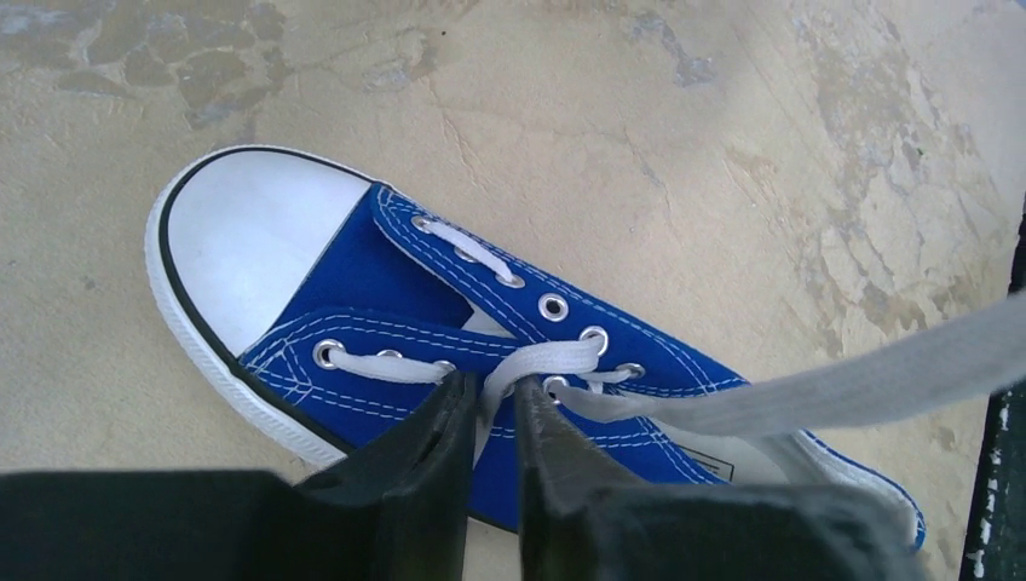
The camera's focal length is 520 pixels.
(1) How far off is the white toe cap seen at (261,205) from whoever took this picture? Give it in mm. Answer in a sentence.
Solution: Seen from the camera, the white toe cap seen at (261,205) lies at a depth of 155 mm.
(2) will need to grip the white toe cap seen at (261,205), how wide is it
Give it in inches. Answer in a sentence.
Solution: The white toe cap seen at (261,205) is roughly 1.9 in across.
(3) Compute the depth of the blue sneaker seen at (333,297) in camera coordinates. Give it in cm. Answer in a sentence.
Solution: The camera sees the blue sneaker seen at (333,297) at a depth of 15.4 cm.
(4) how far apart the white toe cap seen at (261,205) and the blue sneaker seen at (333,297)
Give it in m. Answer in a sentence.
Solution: The straight-line distance between the white toe cap seen at (261,205) and the blue sneaker seen at (333,297) is 0.035 m.
